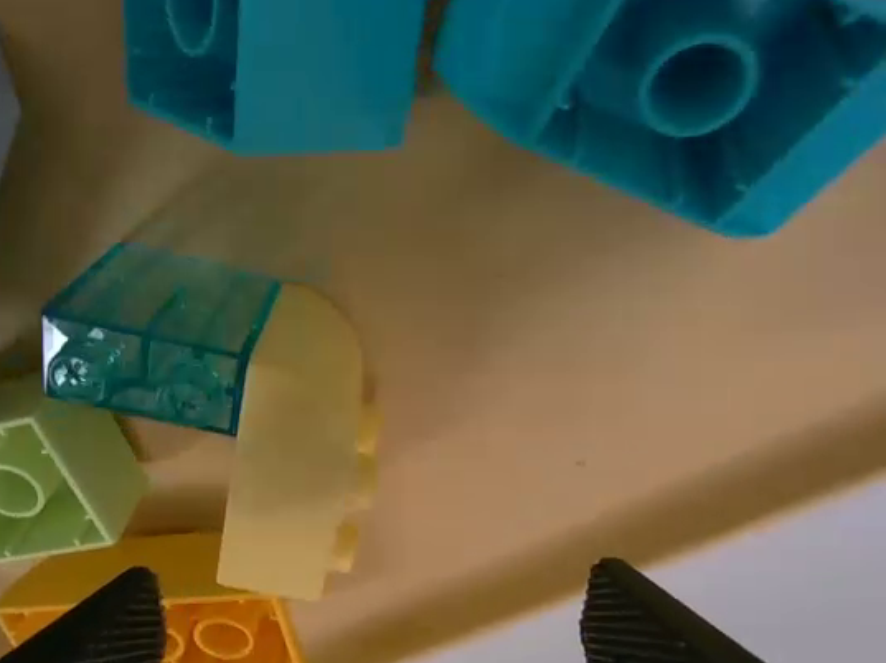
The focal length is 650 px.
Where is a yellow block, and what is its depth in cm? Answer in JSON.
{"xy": [304, 469], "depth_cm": 10.3}
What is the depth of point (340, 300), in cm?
12.4
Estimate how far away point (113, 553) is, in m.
0.148
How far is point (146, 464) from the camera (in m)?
0.146
